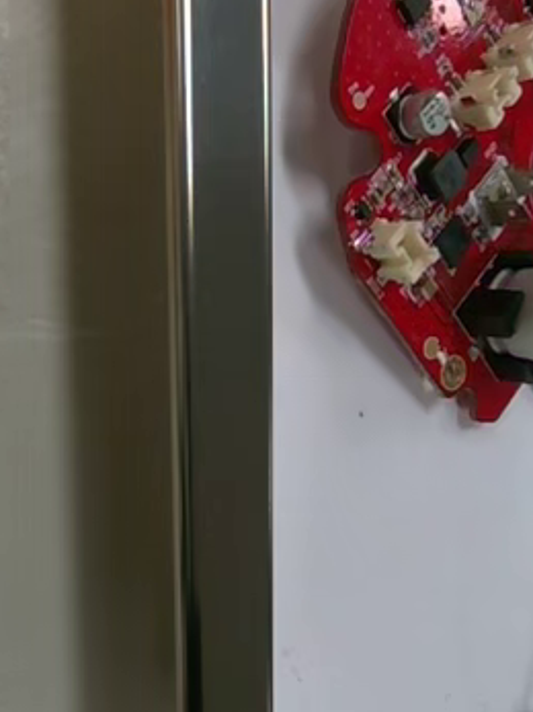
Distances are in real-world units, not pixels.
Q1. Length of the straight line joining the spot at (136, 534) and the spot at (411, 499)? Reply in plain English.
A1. About 5.1 centimetres apart.

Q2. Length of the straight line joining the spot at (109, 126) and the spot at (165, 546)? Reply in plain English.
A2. About 6.1 centimetres apart.

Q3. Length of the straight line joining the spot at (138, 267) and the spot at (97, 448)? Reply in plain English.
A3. About 2.7 centimetres apart.

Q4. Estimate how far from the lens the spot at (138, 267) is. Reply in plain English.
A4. About 11.8 centimetres from the camera.

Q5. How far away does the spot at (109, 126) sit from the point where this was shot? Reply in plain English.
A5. 11.6 centimetres or so.

